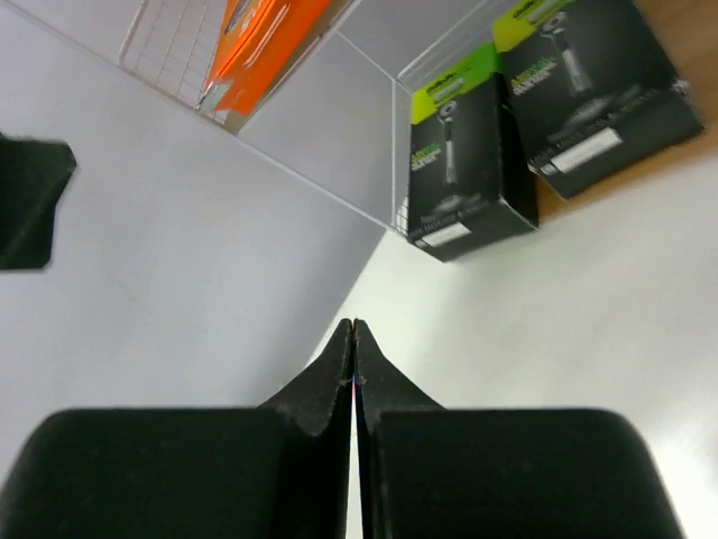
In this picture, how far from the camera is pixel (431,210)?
That's 14.9 inches.
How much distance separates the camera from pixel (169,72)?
That's 11.1 inches.
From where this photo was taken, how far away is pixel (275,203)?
It's roughly 20.3 inches from the lens.
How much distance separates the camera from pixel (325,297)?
Estimated at 23.2 inches.
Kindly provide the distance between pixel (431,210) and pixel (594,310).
Looks like 5.9 inches.
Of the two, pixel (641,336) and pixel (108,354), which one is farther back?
Pixel (108,354), it's more distant.
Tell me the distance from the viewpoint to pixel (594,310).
Roughly 12.4 inches from the viewpoint.
